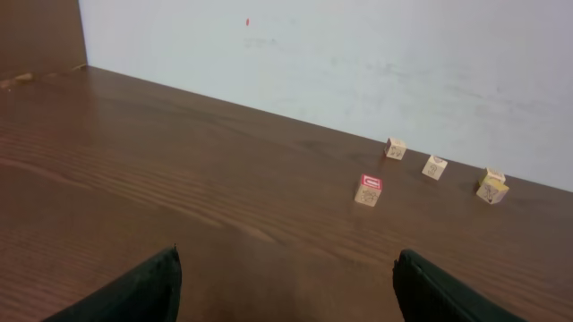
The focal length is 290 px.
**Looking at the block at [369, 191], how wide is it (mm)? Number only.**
31

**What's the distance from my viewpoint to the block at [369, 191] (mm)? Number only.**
405

